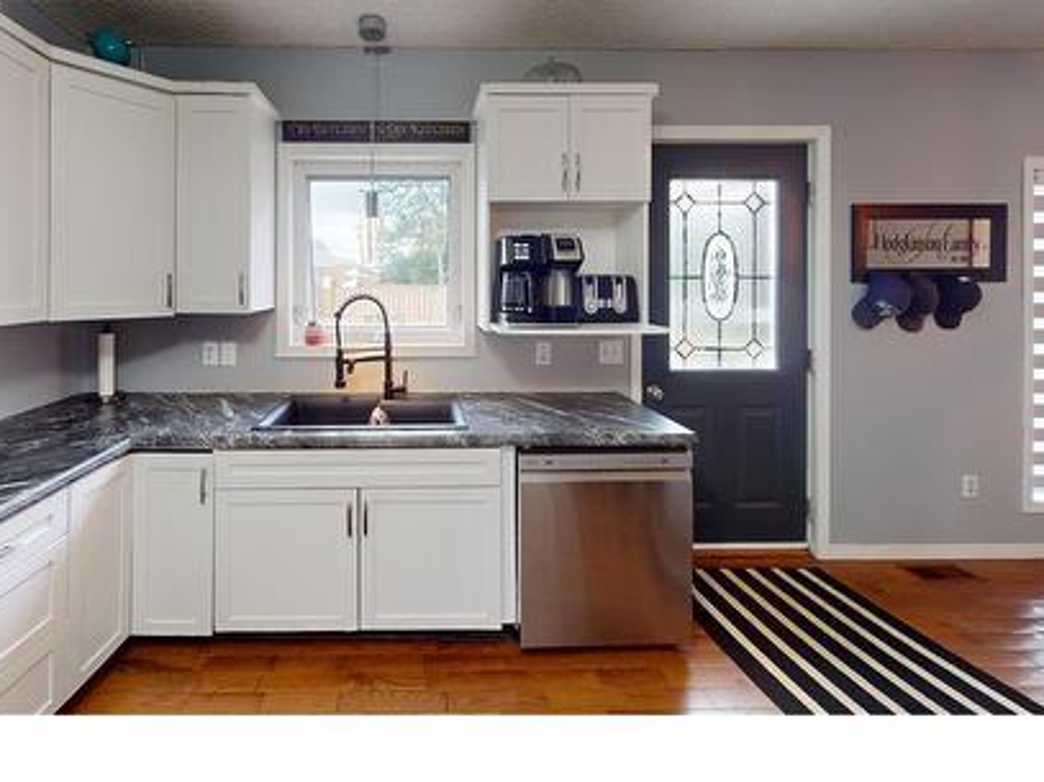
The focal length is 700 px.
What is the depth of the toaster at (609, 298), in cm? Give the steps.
Edges: (579, 298), (638, 298)
True size: about 26.9 cm
Size in the image = 638 - 579 = 59 px
Depth = focal length * true size / size in the image = 700 * 26.9 / 59 = 319.2 cm
